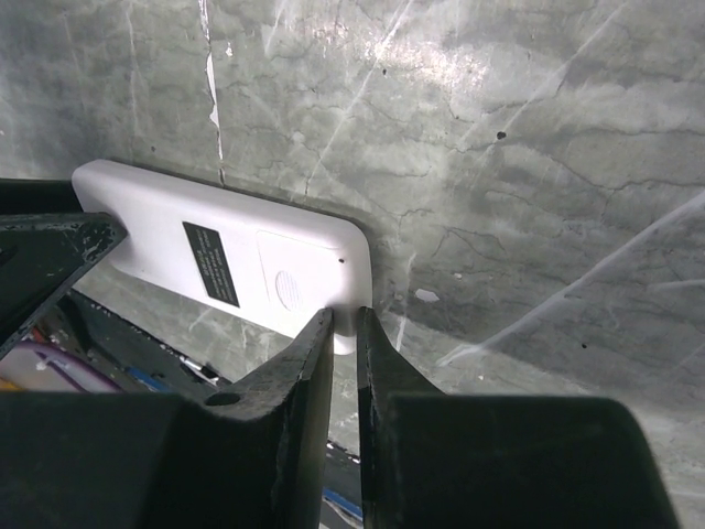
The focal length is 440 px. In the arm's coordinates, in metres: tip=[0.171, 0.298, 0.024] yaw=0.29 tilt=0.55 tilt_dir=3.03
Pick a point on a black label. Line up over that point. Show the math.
Black label: pixel (206, 247)
Spot straight below the gripper: (345, 315)
Offset right in the image ≈ -0.055 m
Offset up in the image ≈ 0.013 m
Image right, in the arm's axes = (cos(yaw), sin(yaw)) = (cos(0.29), sin(0.29)) = (0.958, 0.286)
Image up, in the arm's axes = (-sin(yaw), cos(yaw)) = (-0.286, 0.958)
Move = offset right × image right + offset up × image up = -0.055 × (0.958, 0.286) + 0.013 × (-0.286, 0.958) = (-0.056, -0.003) m
Goal = tip + move = (0.171, 0.298) + (-0.056, -0.003) = (0.115, 0.295) m
Length of the move = √((-0.056)² + (-0.003)²) = 0.056 m
Lined up before moving (within 0.02 m)? 0.056 ≥ 0.02, so no
